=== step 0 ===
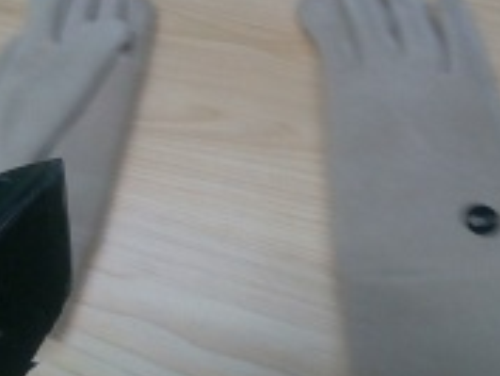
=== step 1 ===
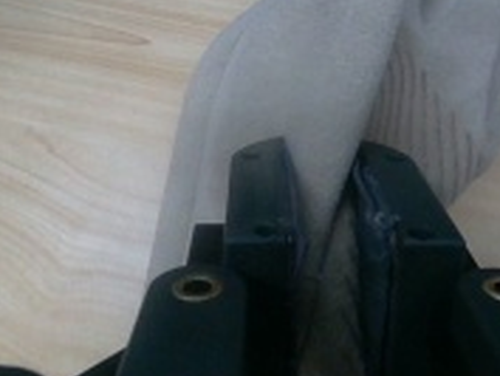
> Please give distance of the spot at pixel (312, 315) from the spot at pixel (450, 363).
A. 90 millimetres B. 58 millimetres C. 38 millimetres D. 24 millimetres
D
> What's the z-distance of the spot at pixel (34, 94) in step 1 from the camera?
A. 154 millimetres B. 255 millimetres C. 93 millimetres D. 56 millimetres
B
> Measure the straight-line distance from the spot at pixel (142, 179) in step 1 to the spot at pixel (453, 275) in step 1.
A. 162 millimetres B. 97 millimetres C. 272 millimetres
A
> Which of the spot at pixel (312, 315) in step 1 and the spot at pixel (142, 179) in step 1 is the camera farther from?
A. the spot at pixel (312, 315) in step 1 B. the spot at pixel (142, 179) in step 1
B
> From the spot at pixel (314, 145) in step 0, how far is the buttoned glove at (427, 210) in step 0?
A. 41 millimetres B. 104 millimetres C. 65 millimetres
C
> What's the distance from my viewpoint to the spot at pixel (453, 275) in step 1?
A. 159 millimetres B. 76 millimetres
B
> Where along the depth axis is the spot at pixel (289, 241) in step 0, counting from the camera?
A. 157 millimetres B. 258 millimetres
B
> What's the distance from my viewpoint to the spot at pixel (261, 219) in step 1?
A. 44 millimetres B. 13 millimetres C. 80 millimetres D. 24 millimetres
C
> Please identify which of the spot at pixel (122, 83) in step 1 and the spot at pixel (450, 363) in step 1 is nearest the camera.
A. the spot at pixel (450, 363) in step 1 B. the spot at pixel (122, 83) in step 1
A
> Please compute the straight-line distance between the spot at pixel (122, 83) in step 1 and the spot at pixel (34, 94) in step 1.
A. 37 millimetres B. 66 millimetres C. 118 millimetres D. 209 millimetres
A
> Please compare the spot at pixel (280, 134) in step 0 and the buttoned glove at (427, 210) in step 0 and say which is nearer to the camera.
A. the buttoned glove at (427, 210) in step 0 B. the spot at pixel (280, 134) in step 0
A
